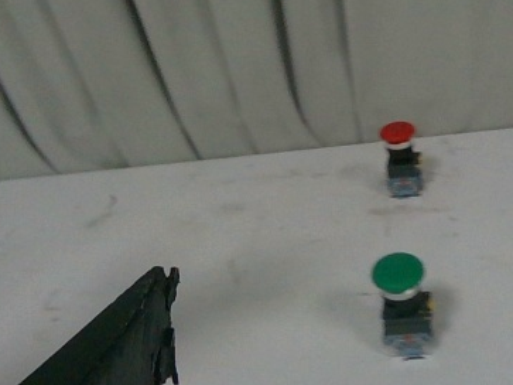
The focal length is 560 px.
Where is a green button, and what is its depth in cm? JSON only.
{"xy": [396, 271], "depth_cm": 40.1}
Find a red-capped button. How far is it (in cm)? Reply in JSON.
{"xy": [396, 132], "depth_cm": 57.4}
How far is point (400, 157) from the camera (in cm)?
58.5
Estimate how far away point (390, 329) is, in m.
0.409
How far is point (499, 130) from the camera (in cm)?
68.4
